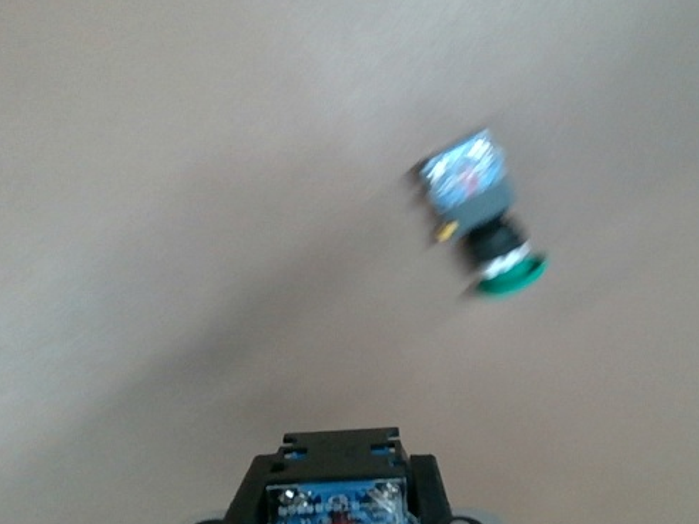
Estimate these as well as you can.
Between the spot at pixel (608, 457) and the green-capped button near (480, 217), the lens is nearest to the green-capped button near (480, 217).
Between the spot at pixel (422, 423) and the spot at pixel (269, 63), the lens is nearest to the spot at pixel (269, 63).
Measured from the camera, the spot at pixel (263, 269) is 298 mm away.
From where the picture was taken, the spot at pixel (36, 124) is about 281 mm away.
